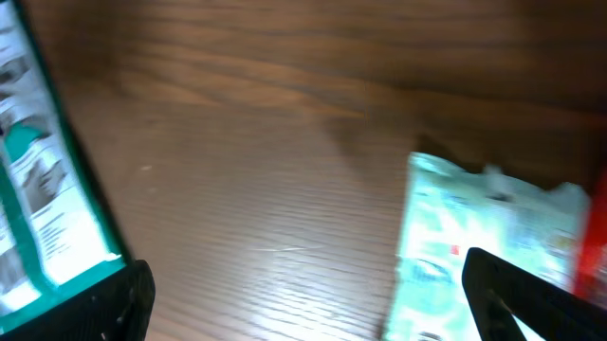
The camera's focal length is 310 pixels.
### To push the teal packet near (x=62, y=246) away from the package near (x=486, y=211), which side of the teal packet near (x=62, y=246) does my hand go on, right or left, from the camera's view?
right

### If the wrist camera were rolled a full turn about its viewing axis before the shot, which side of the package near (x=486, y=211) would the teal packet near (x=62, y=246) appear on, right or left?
left

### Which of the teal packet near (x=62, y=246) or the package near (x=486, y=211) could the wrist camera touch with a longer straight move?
the teal packet

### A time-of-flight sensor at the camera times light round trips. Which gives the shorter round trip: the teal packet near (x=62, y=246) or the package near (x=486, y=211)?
the package

